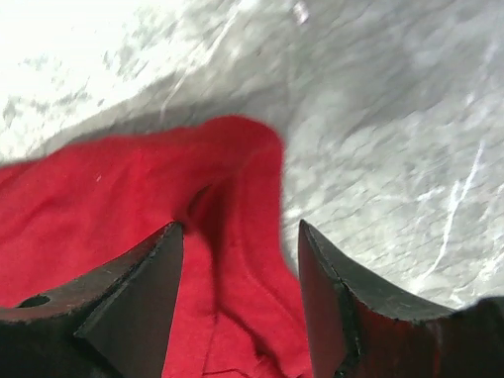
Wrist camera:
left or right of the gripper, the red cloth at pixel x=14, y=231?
left
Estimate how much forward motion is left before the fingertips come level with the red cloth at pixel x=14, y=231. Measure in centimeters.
2.8 cm
